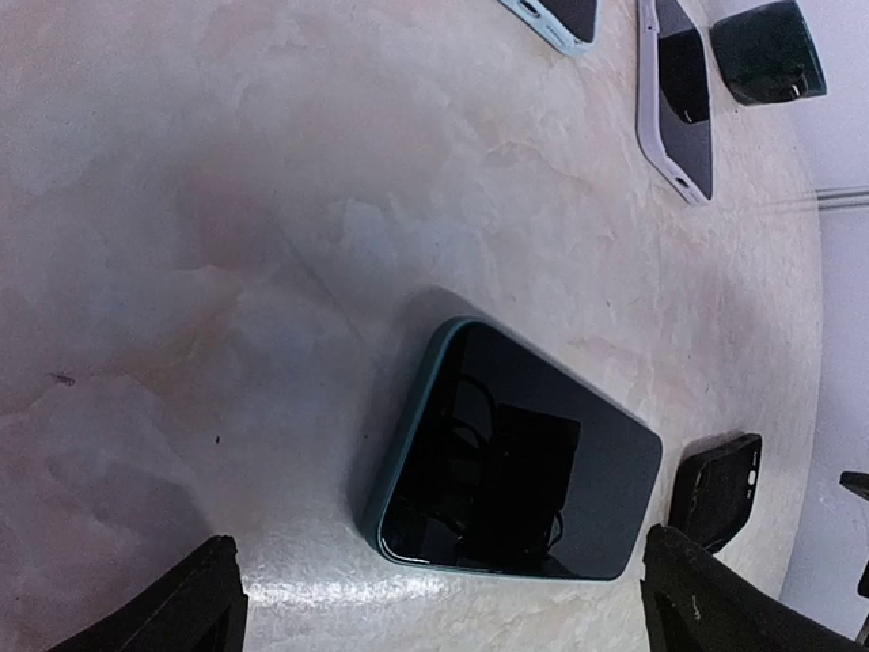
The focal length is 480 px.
[request] Figure out the distance from the fingertips to the teal phone at (518, 474).
[reply] Looks like 5.5 centimeters.
[request] How far is the dark phone at (716, 481) from the end effector fingertips?
[reply] That's about 24.4 centimeters.
